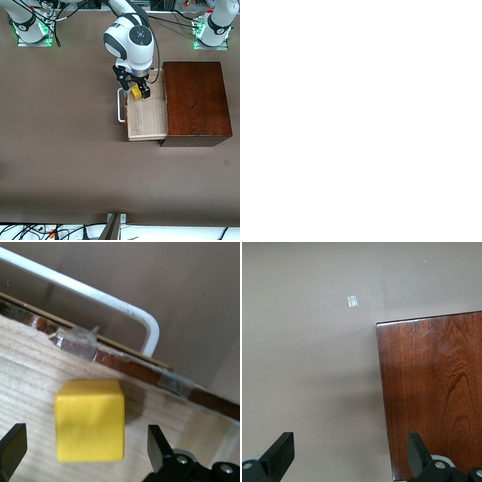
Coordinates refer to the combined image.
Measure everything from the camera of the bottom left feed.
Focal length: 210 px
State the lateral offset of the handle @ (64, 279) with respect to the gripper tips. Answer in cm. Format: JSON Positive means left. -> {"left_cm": 1.7}
